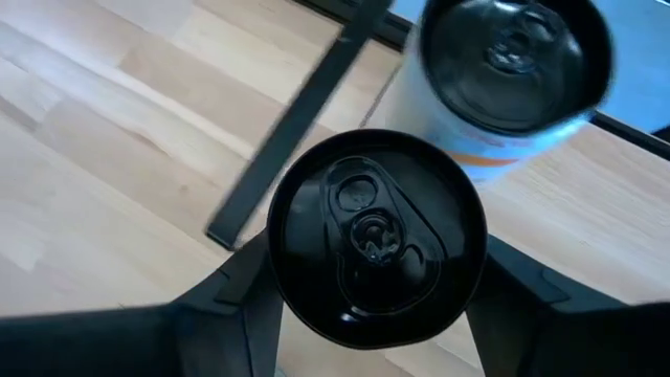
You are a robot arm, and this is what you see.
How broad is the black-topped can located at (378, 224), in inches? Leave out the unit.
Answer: 2.1
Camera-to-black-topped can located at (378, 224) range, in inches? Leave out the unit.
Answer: 3.3
